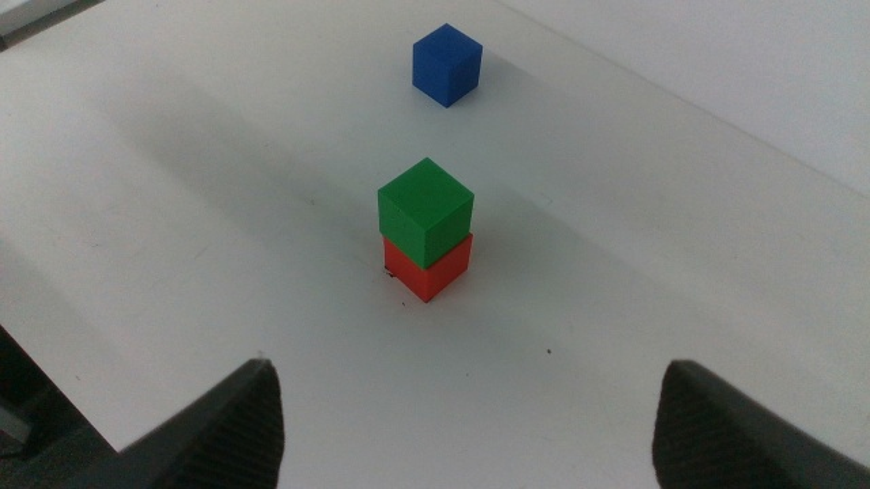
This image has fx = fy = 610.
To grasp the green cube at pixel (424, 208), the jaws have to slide left.
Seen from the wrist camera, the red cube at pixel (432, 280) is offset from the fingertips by 1cm to the left.
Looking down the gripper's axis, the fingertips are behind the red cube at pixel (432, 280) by 34cm.
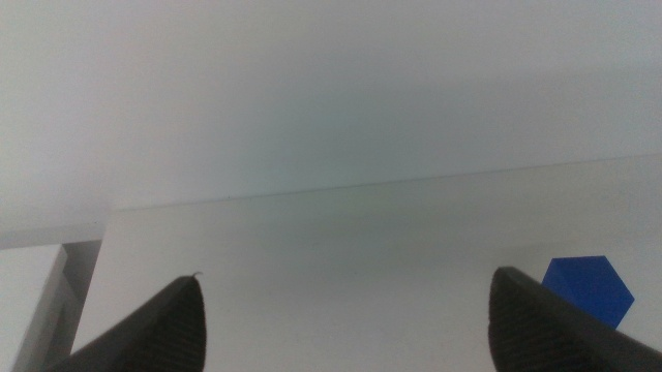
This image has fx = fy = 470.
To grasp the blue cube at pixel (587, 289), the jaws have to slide right.
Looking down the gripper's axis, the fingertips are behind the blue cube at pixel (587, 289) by 25cm.
